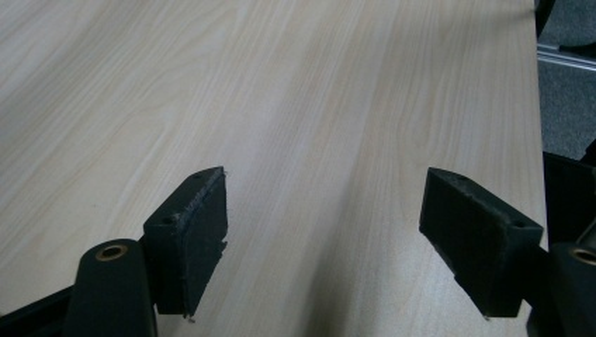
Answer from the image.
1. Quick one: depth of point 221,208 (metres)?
0.098 m.
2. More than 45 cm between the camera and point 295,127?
No.
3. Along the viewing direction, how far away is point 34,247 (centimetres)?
16.3 cm.
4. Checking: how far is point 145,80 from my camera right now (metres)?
0.219 m.
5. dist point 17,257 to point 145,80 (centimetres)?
13.1 cm.
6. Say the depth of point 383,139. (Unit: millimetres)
190 mm.
